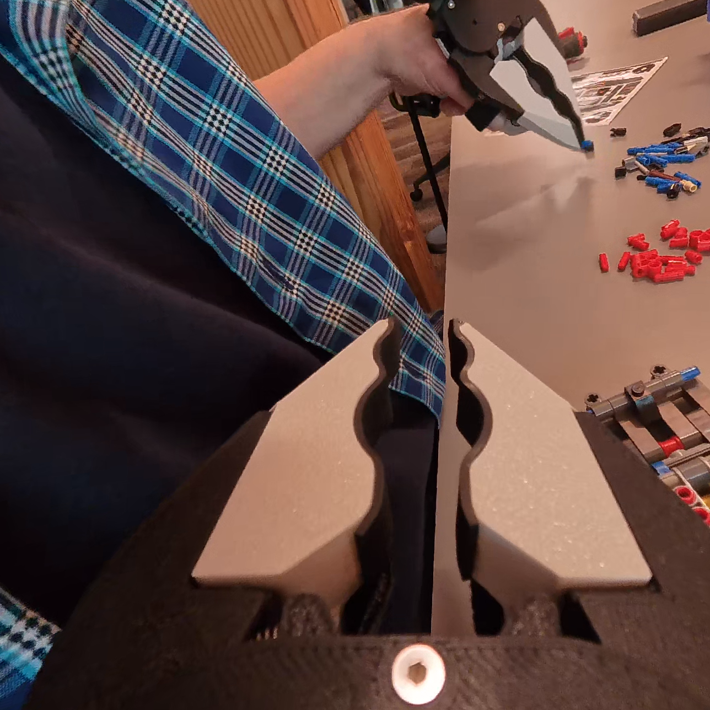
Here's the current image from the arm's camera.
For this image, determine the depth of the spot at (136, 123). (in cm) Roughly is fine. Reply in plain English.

The spot at (136, 123) is at a depth of 20 centimeters.

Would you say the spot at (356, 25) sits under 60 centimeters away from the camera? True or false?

True.

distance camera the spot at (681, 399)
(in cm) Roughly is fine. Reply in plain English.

In camera coordinates, the spot at (681, 399) has a depth of 18 centimeters.

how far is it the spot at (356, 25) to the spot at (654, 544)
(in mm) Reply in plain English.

The segment joining the spot at (356, 25) and the spot at (654, 544) has a length of 462 millimeters.

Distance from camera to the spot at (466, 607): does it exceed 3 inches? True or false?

True.

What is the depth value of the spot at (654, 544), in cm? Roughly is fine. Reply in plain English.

Seen from the camera, the spot at (654, 544) lies at a depth of 6 centimeters.

